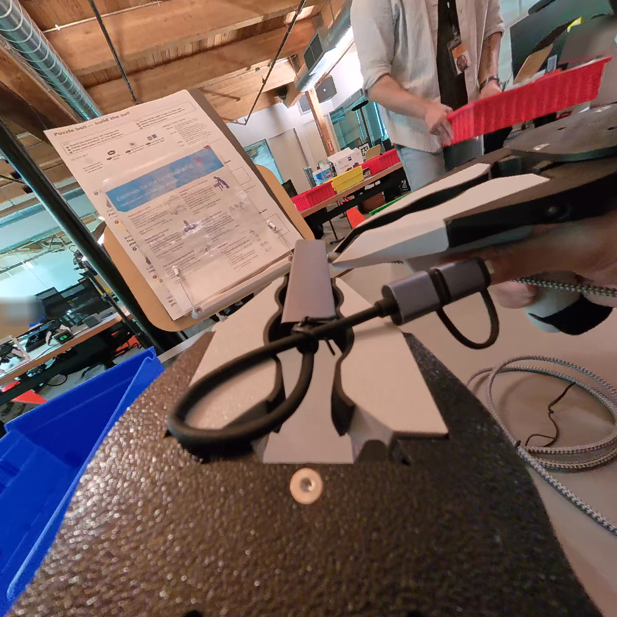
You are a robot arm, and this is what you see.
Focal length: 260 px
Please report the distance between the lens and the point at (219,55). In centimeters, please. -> 447.3
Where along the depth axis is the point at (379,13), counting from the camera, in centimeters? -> 106.5
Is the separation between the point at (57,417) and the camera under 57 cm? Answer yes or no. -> yes
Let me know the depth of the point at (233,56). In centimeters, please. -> 455.0
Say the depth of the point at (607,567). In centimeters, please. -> 12.4
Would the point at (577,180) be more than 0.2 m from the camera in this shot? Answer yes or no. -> no
